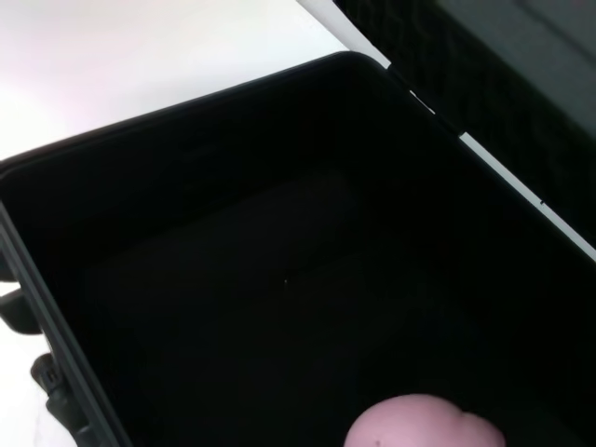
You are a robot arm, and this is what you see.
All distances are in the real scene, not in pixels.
Euclidean the point at (305, 201)–the point at (273, 95)	8 cm.
the point at (273, 95) or the point at (69, 77) farther away	The point at (69, 77).
the point at (69, 77) to the point at (66, 277) dist	18 cm.
